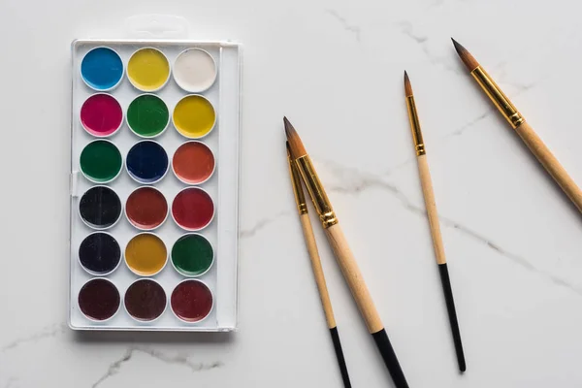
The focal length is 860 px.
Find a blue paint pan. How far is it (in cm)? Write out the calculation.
Position in the image: (102, 69)
Edges: (97, 48), (106, 90)
Size in pixels = √((106 - 97)² + (90 - 48)²) = 43 px
Actual size ≈ 2.6 cm
Depth = focal length · actual size / size in pixels = 860 · 2.6 / 43 = 52.0 cm
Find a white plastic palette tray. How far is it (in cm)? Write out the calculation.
Position in the image: (165, 185)
Edges: (162, 328), (168, 43)
Size in pixels = √((168 - 162)² + (328 - 43)²) = 285 px
Actual size ≈ 17.3 cm
Depth = focal length · actual size / size in pixels = 860 · 17.3 / 285 = 52.2 cm
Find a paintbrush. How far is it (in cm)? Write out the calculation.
Position in the image: (434, 217)
Edges: (404, 72), (463, 369)
Size in pixels = √((463 - 404)² + (369 - 72)²) = 303 px
Actual size ≈ 18.5 cm
Depth = focal length · actual size / size in pixels = 860 · 18.5 / 303 = 52.5 cm
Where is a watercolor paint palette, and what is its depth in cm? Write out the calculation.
Position in the image: (153, 185)
Edges: (153, 328), (156, 43)
Size in pixels = √((156 - 153)² + (328 - 43)²) = 285 px
Actual size ≈ 17.3 cm
Depth = focal length · actual size / size in pixels = 860 · 17.3 / 285 = 52.2 cm
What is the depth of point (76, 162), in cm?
52.6
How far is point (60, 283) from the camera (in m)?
0.54
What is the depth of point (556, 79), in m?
0.54
